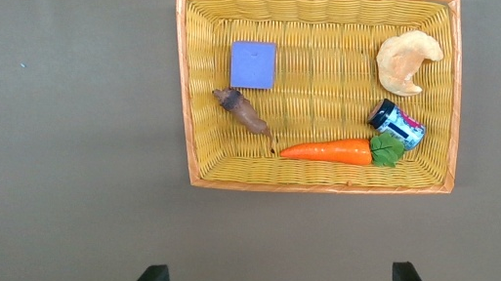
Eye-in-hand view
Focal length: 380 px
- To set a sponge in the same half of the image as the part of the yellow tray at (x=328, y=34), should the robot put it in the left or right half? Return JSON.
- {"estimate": "right"}
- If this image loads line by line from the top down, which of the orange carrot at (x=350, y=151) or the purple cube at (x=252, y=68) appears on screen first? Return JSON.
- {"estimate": "the purple cube"}
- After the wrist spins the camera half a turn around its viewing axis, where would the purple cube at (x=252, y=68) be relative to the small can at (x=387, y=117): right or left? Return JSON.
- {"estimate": "right"}
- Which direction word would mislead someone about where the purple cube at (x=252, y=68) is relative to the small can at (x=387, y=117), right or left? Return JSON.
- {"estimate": "right"}
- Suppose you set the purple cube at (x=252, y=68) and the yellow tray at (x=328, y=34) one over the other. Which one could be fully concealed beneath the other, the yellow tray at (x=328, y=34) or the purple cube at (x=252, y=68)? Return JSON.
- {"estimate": "the purple cube"}
